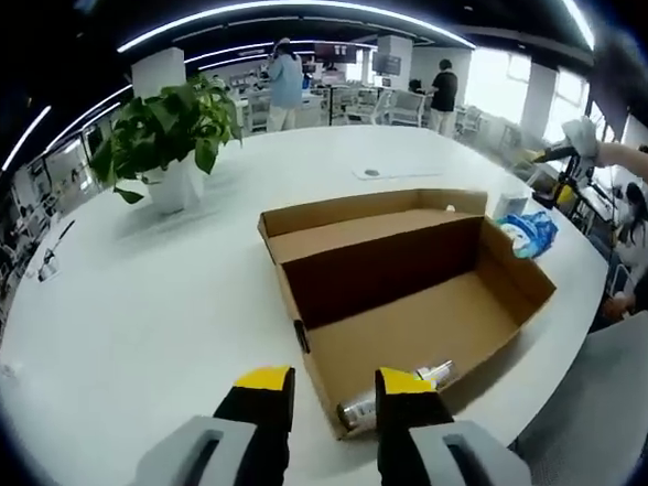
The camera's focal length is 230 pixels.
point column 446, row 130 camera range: 117.8 in
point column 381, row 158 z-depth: 26.4 in
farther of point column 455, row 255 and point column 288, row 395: Point column 455, row 255
